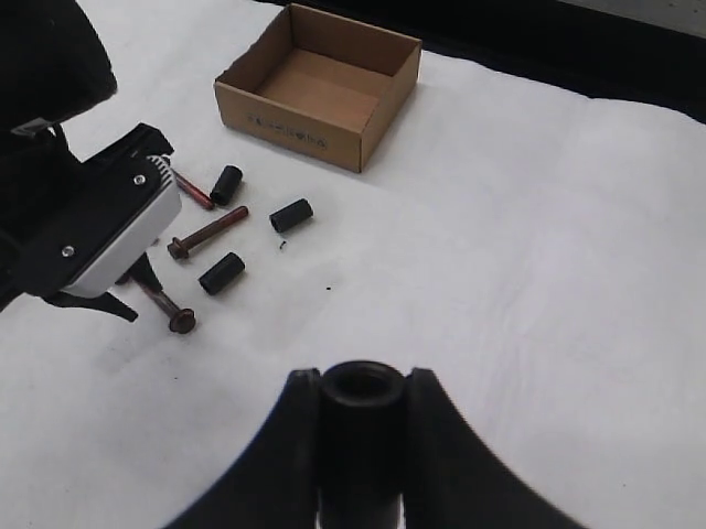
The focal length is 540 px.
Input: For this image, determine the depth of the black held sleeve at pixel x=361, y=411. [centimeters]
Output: 9.8 cm
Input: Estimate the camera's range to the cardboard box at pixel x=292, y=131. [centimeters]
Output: 46.8 cm
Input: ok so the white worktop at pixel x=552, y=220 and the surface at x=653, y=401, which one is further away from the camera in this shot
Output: the white worktop at pixel x=552, y=220
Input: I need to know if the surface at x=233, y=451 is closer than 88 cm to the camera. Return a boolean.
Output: true
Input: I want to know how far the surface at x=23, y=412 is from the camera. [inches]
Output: 14.3 in
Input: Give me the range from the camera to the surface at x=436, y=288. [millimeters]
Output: 417 mm
